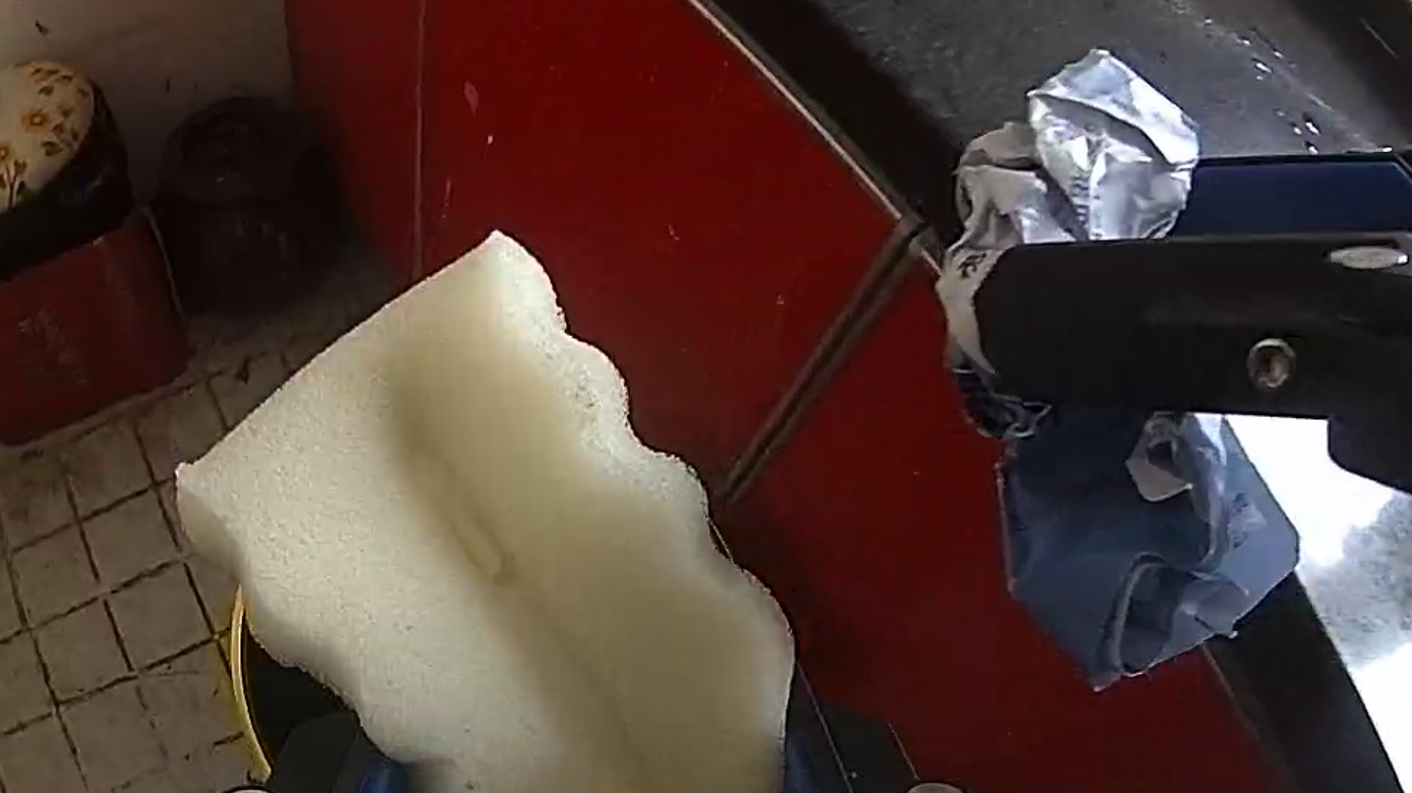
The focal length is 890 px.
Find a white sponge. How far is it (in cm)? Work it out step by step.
Position in the image: (493, 583)
Edges: (367, 732), (705, 484)
Apparent size = sqrt((705 - 367)^2 + (732 - 484)^2) = 419 px
Physical size ≈ 4.6 cm
Depth = focal length * physical size / apparent size = 890 * 4.6 / 419 = 9.8 cm
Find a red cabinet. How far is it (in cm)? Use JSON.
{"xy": [580, 62], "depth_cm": 42.7}
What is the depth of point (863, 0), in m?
0.231
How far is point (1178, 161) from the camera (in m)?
0.103
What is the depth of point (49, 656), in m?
0.807
